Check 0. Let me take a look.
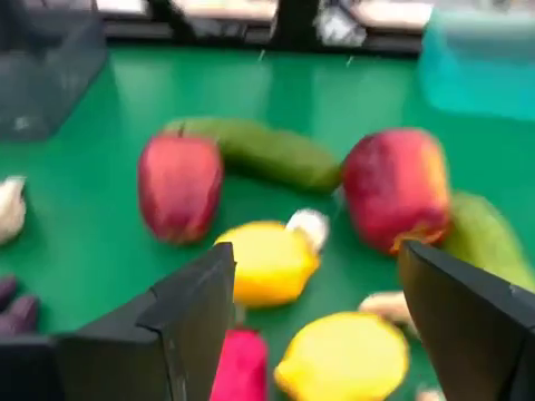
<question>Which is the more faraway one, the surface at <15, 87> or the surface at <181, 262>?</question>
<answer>The surface at <15, 87>.</answer>
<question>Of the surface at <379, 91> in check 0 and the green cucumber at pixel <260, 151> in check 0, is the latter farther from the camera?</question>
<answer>No.</answer>
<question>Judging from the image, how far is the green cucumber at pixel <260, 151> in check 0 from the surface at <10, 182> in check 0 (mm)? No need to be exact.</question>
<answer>207 millimeters.</answer>
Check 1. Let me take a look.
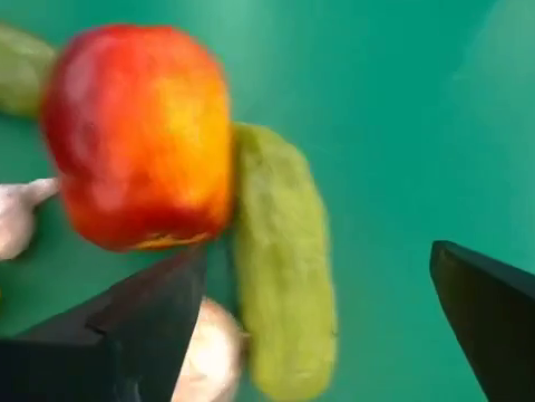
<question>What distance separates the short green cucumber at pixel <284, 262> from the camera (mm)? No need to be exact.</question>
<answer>156 millimeters.</answer>
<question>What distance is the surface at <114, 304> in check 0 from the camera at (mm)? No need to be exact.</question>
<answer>247 millimeters.</answer>
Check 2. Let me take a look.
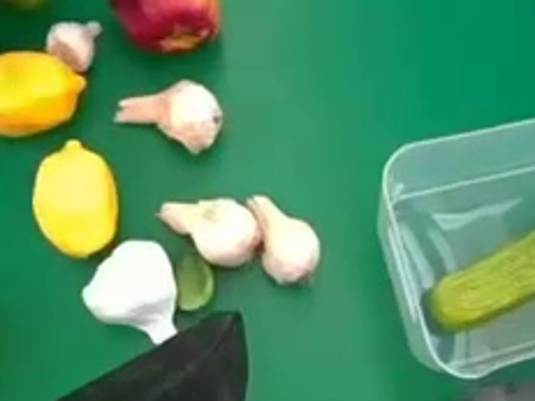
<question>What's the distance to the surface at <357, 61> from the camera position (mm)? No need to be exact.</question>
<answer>560 millimeters.</answer>
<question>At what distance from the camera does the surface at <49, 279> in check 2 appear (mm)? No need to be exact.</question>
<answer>505 millimeters.</answer>
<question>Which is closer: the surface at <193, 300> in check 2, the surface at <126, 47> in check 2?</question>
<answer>The surface at <193, 300> in check 2.</answer>
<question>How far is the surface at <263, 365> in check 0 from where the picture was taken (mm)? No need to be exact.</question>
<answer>198 millimeters.</answer>
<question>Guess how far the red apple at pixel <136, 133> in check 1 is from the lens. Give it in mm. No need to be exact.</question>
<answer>123 millimeters.</answer>
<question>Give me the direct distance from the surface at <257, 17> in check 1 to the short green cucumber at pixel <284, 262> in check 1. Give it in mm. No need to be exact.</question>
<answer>161 millimeters.</answer>
